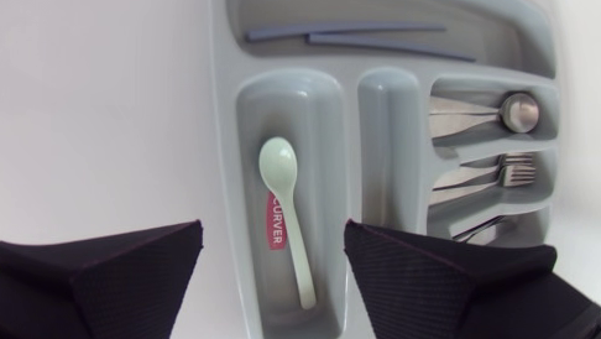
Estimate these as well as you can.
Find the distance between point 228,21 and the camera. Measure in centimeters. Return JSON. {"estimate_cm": 12.9}
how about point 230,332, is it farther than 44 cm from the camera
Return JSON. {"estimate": false}
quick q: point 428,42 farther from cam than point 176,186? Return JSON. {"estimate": true}
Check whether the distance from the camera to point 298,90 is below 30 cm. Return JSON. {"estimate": true}
